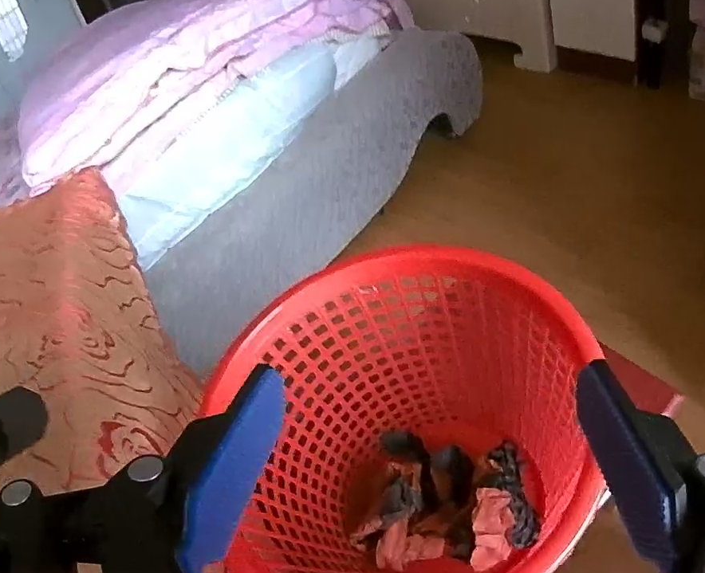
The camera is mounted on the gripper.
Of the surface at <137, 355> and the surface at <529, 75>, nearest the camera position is the surface at <137, 355>.
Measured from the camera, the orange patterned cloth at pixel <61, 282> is 30.7 cm away.
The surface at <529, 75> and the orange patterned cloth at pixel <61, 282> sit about 151.8 cm from each other.
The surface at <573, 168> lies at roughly 107.3 cm from the camera.
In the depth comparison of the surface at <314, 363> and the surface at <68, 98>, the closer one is the surface at <314, 363>.
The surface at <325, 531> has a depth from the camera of 30.1 cm.
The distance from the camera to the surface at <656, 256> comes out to 83.8 cm.
